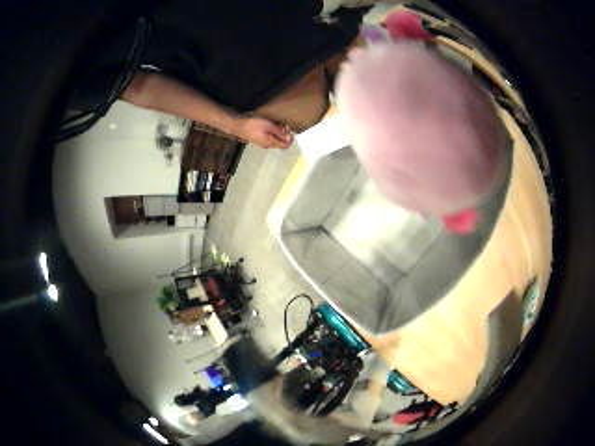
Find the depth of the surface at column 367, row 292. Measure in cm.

21.3 centimetres

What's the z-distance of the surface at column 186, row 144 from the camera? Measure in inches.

50.3 inches

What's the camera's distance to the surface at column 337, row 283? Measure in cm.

20.9 centimetres

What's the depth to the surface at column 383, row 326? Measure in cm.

14.0 centimetres

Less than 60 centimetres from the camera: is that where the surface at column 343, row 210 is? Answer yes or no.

yes

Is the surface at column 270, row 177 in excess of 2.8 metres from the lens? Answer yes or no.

no

